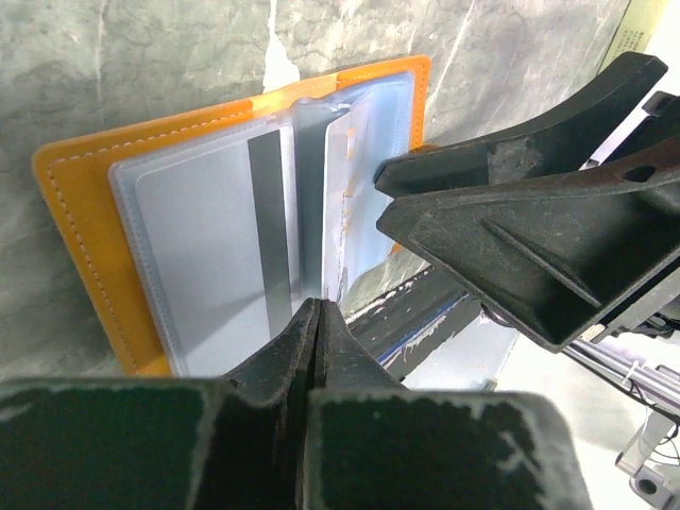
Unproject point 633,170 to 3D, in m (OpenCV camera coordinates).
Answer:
(0.091, -0.027, 0.127)

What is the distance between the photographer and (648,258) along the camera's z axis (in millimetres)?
132

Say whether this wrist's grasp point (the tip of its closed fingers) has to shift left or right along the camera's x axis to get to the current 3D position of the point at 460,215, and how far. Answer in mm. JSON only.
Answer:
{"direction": "right", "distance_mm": 41}

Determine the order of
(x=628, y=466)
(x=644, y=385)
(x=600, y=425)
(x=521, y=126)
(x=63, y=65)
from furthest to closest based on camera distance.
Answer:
1. (x=600, y=425)
2. (x=628, y=466)
3. (x=644, y=385)
4. (x=521, y=126)
5. (x=63, y=65)

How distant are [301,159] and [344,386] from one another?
0.10 metres

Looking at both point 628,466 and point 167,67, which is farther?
point 628,466

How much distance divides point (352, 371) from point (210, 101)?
0.09 meters

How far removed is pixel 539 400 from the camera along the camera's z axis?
0.03 meters

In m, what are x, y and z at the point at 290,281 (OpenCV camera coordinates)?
(-0.020, 0.010, 0.173)

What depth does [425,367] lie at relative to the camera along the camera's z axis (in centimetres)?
40.1

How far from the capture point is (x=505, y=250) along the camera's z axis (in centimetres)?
14.8

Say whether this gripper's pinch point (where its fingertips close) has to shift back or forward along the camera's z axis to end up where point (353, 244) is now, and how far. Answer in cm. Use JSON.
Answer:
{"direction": "forward", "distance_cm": 4.3}

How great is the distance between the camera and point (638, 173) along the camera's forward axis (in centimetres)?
12.5

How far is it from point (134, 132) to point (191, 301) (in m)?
0.06

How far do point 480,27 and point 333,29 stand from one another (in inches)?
4.38

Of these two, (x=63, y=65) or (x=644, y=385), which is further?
(x=644, y=385)

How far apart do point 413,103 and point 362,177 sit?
0.149 feet

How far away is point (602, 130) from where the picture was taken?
17.2cm

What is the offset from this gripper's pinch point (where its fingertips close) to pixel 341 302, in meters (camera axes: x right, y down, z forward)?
(0.000, 0.003, 0.060)

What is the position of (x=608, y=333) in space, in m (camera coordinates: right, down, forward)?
(0.103, 0.029, 0.158)

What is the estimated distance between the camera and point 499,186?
141mm

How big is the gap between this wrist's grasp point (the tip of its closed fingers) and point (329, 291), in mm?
41

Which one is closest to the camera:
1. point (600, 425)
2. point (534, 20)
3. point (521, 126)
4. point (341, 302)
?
point (521, 126)

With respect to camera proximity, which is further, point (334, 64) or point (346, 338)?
point (334, 64)

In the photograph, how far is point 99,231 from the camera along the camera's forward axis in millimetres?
107

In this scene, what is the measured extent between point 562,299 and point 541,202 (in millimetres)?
39

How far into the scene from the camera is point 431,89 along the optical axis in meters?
0.20
